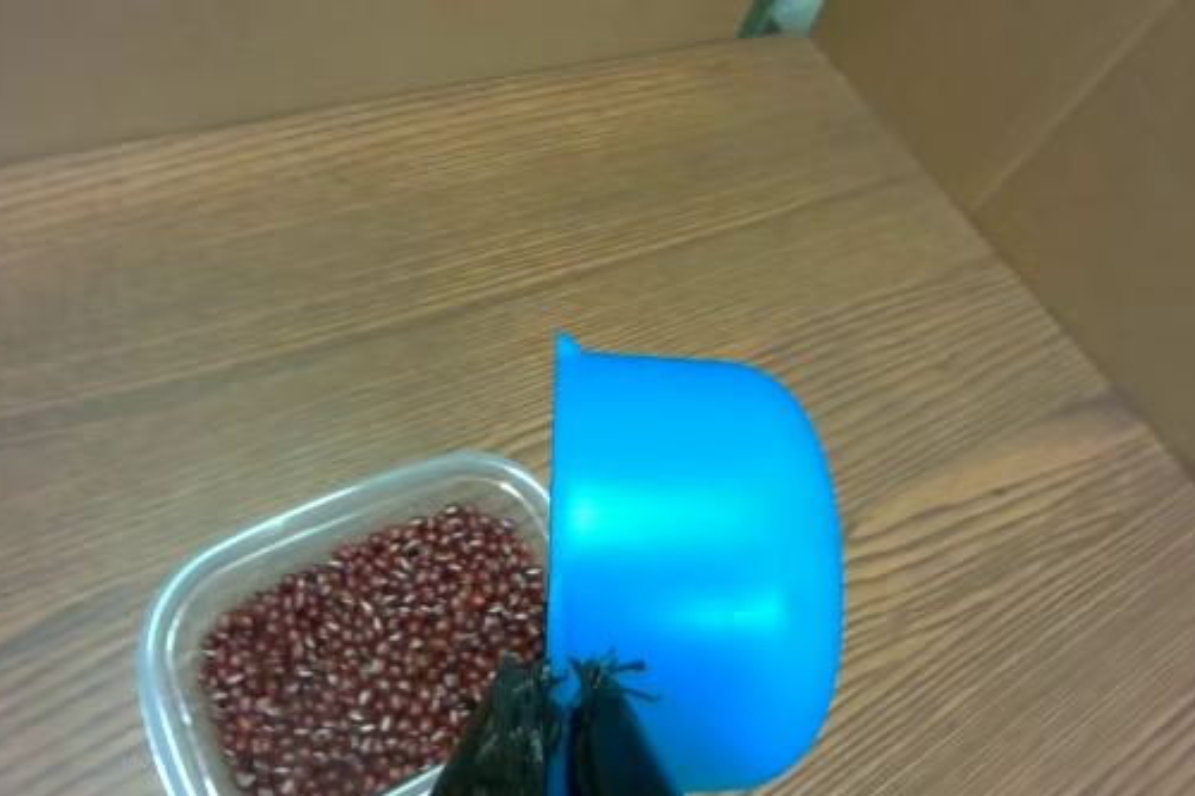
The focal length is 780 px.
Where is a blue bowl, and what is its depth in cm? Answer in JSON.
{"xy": [694, 529], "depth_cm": 10.1}
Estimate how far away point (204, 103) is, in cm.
44.1
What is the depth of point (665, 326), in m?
0.459
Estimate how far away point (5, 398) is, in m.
0.354
